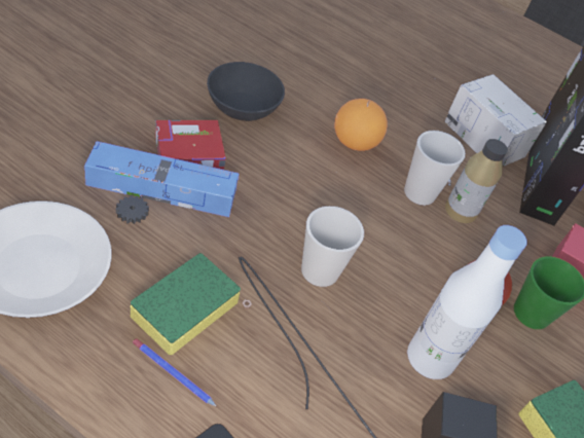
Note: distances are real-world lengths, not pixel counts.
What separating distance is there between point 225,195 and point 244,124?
0.186 meters

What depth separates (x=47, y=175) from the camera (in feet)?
2.966

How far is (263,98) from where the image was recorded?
106.9 centimetres

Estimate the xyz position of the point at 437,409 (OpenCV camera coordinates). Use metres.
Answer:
(0.153, 0.201, 0.725)

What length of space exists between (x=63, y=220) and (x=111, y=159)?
0.101m

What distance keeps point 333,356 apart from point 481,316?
0.186 meters

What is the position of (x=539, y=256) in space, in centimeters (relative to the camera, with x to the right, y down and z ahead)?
(35.0, 5.3, 97.1)

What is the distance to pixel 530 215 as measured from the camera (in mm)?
1017

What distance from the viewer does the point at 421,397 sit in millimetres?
792

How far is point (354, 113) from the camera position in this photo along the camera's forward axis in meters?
0.995

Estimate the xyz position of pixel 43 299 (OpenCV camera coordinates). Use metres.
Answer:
(-0.278, 0.090, 0.780)

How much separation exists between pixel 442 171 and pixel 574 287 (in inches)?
8.82

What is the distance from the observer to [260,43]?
1174 mm

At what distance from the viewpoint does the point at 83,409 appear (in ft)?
2.340

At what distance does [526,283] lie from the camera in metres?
0.856

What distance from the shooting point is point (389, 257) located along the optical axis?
919 millimetres
